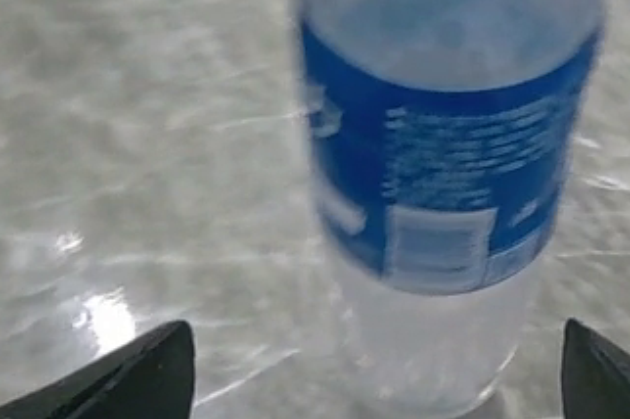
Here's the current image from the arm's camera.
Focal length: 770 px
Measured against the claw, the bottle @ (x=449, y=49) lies right.
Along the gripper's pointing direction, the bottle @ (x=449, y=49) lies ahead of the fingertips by 1.2 inches.
